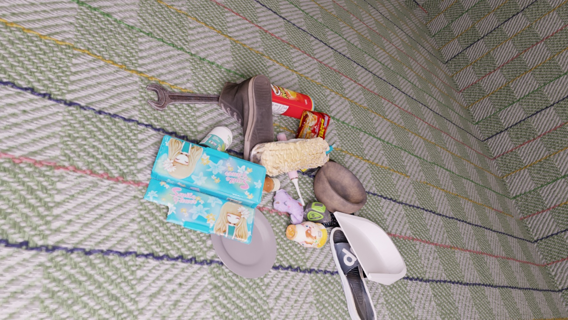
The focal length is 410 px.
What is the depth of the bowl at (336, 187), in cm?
115.4
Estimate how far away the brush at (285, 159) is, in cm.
104.2
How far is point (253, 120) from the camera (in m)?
0.98
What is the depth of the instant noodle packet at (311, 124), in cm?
124.0
